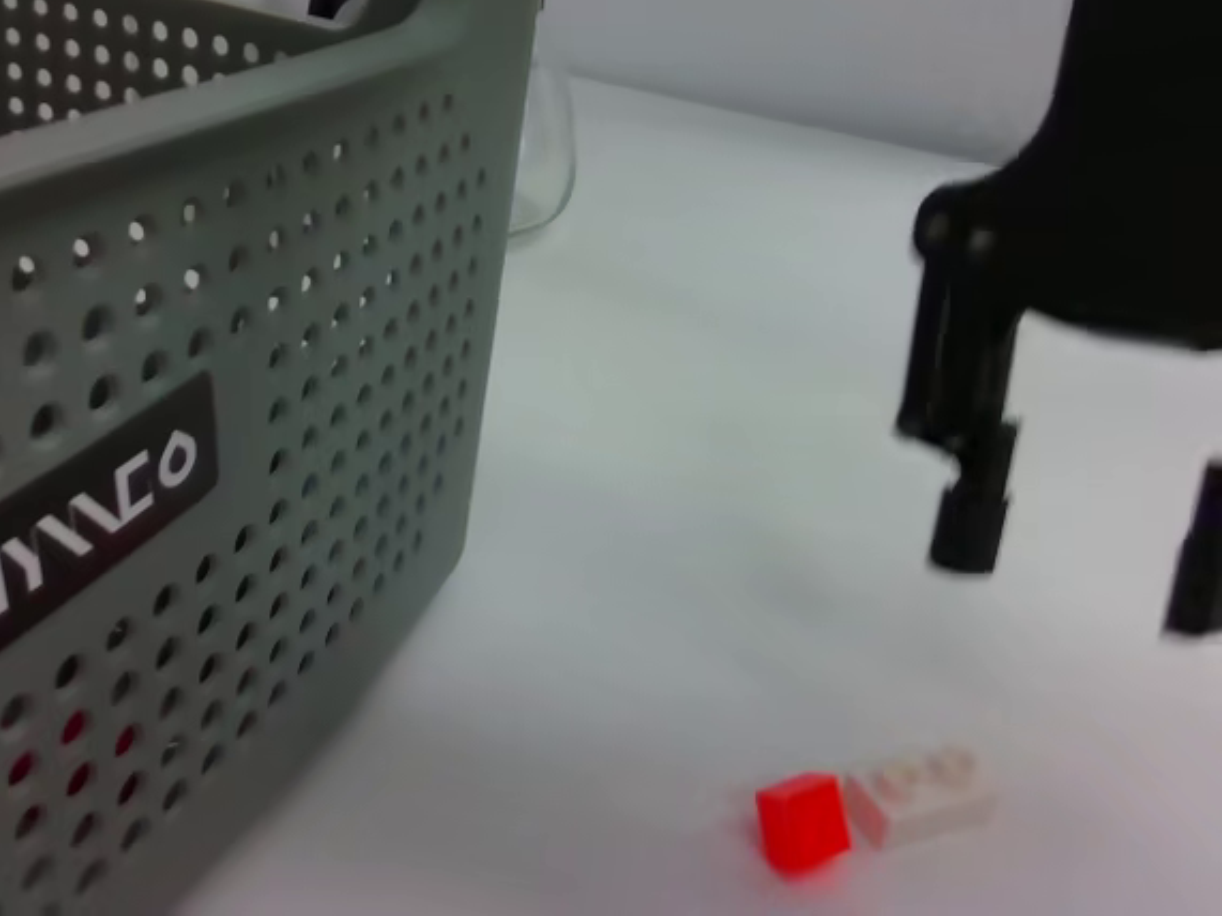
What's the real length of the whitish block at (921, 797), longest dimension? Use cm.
Around 3.3 cm, longest side.
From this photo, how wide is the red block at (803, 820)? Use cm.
Approximately 1.8 cm.
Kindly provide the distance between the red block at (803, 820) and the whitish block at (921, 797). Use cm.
The distance is about 3.1 cm.
